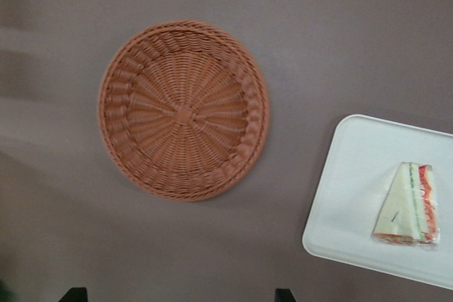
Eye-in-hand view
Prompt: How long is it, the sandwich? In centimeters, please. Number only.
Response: 14.2

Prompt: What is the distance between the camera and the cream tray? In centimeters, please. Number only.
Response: 57.4

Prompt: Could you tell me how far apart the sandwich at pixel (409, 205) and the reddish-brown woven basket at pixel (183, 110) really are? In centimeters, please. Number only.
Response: 40.9

